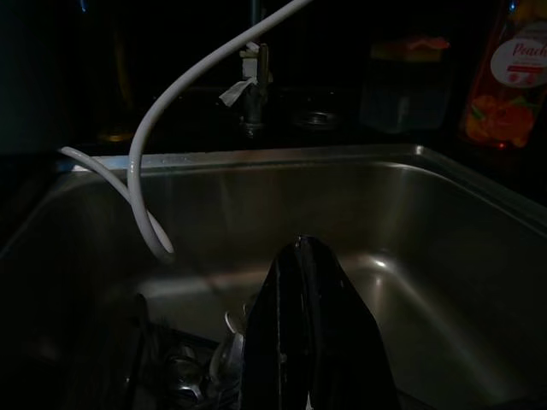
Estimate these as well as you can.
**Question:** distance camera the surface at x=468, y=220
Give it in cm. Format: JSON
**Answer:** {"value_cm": 43.9}

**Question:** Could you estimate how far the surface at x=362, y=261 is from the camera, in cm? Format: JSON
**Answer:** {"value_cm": 57.0}

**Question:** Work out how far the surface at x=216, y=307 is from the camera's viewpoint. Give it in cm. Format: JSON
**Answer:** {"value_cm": 49.7}

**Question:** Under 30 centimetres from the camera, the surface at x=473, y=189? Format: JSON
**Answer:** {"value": false}

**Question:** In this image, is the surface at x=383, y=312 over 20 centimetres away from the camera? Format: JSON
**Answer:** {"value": true}

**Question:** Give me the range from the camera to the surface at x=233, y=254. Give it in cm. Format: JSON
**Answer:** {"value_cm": 52.5}

